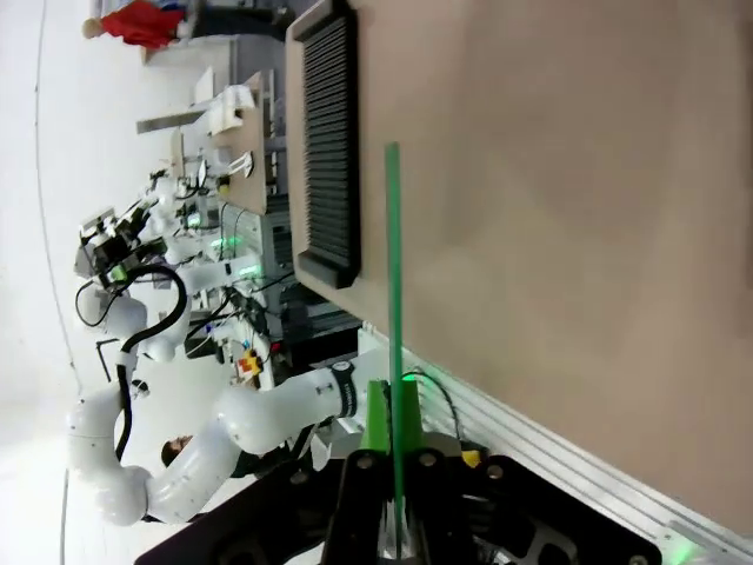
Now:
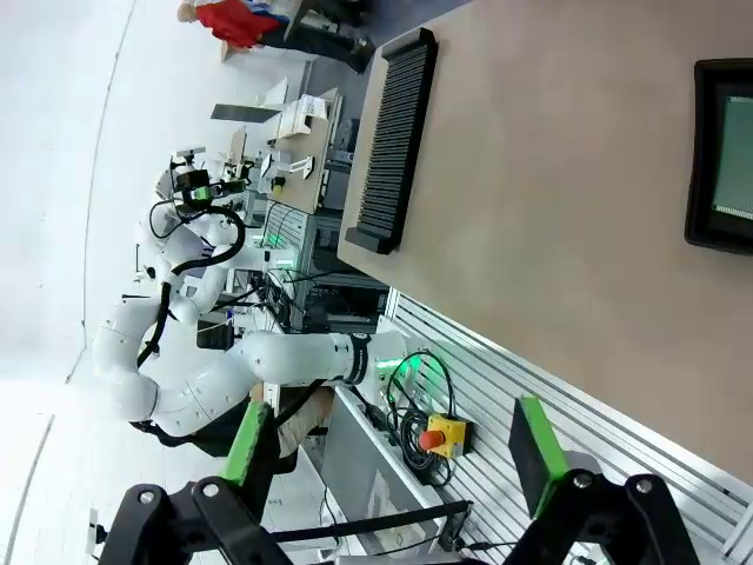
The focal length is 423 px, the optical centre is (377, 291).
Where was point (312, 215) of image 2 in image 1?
[264, 216]
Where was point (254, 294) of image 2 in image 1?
[228, 305]
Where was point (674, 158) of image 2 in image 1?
[735, 173]
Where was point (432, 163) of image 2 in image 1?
[379, 169]
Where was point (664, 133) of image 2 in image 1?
[716, 132]
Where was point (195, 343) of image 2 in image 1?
[186, 357]
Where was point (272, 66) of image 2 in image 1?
[196, 55]
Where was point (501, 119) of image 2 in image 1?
[461, 108]
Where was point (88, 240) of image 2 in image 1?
[54, 281]
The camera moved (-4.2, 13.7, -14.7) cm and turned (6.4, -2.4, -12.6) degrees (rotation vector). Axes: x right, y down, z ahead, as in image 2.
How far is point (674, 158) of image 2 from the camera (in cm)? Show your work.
In image 1: (735, 173)
Lens distortion: too large to triangulate
Estimated depth: about 35.1 cm
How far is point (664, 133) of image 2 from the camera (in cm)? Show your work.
In image 1: (716, 132)
Lens distortion: too large to triangulate
Estimated depth: about 36.0 cm
